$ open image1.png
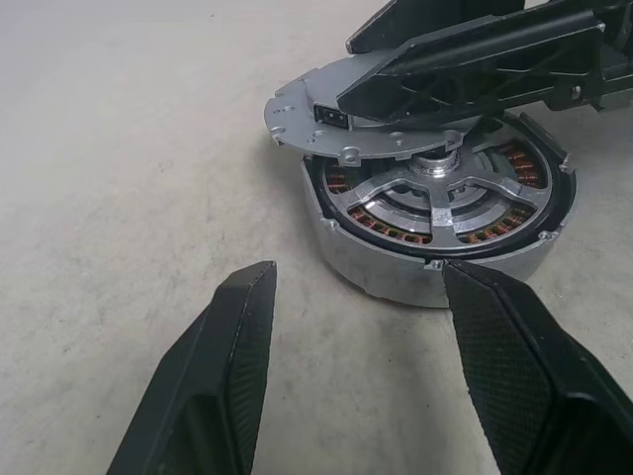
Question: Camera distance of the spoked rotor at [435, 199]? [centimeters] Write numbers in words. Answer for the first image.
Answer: Twelve centimetres.

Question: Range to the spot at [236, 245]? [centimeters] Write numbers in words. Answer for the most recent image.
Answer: Fifteen centimetres.

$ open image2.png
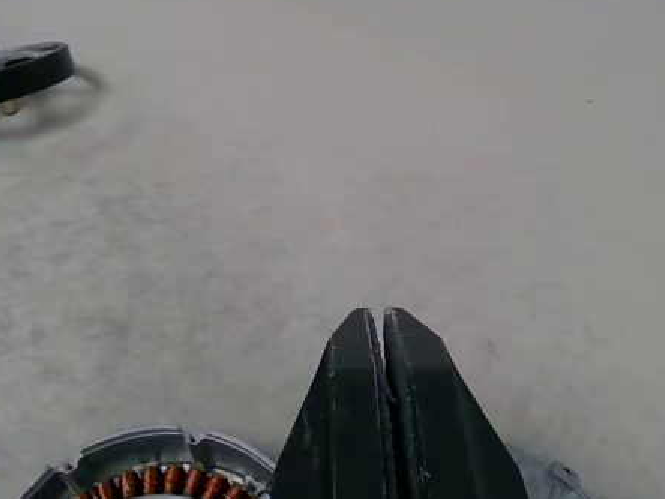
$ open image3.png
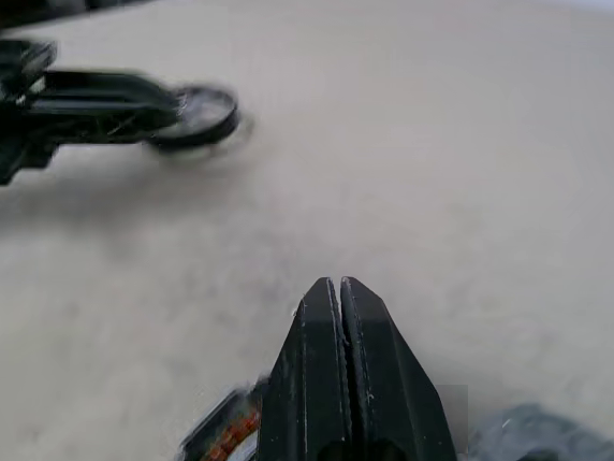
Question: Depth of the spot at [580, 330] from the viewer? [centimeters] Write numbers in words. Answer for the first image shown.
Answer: Twelve centimetres.

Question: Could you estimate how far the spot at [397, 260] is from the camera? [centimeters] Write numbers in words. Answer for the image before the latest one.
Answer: Twenty-three centimetres.

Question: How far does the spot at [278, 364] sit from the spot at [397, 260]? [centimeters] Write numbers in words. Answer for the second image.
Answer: Six centimetres.

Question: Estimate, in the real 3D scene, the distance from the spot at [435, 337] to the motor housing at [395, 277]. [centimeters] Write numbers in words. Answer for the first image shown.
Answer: Two centimetres.

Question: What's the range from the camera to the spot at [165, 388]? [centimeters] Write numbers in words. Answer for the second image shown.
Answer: Nineteen centimetres.

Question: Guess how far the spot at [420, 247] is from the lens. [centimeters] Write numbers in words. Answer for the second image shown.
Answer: Twenty-four centimetres.

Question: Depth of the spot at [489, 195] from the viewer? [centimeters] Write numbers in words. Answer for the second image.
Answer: Twenty-six centimetres.

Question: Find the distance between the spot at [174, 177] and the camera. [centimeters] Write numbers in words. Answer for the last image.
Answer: Twenty-nine centimetres.

